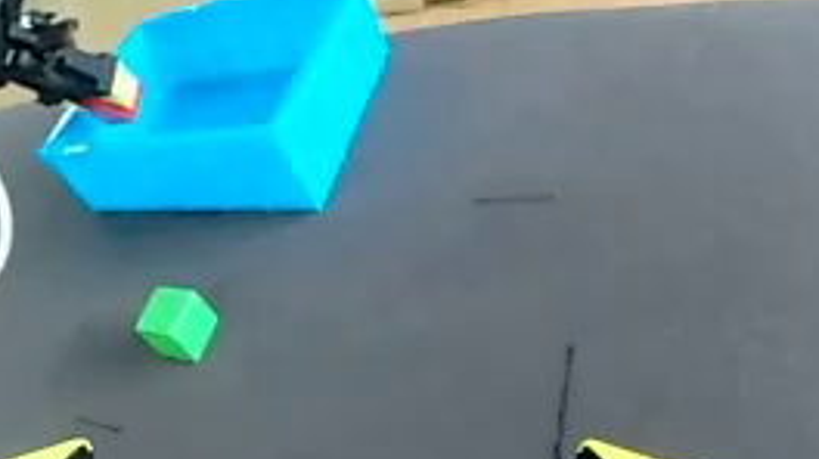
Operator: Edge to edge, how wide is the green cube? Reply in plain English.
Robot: 0.045 m wide.
